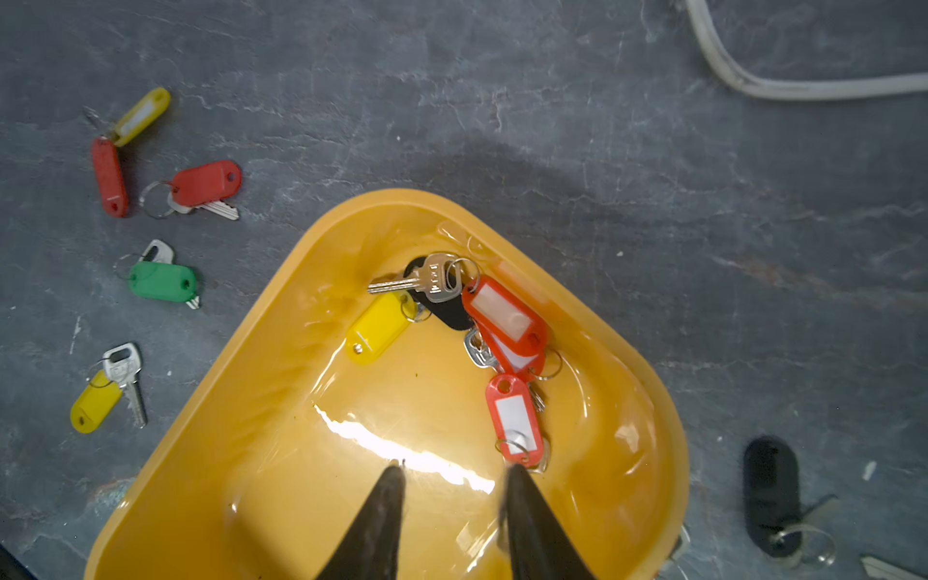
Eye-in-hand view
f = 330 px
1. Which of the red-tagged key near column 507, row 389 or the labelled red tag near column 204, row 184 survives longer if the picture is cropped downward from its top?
the red-tagged key
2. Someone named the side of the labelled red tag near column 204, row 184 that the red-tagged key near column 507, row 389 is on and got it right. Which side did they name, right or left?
right
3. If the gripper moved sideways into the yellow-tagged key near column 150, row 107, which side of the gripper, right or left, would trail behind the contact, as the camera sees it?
right
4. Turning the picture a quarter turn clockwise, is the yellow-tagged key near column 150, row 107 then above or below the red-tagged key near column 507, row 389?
above
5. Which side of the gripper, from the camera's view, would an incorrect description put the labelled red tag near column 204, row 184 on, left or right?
right
